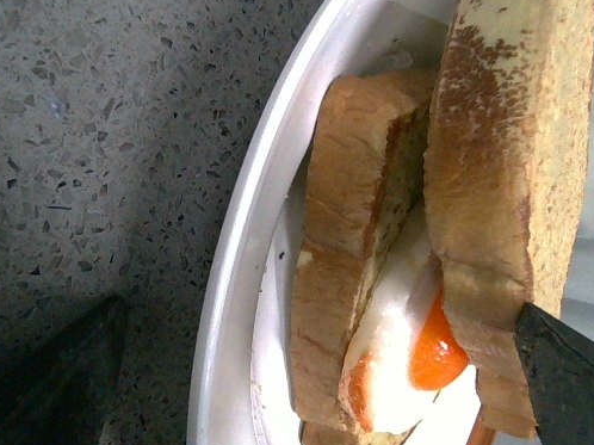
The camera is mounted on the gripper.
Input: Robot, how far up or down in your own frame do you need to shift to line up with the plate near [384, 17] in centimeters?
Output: 5.5 cm up.
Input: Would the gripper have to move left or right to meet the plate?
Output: Right.
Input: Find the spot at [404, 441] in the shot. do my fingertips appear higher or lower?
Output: Higher.
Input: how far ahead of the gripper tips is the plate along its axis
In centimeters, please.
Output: About 4.0 cm.
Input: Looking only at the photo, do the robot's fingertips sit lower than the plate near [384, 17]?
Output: Yes.
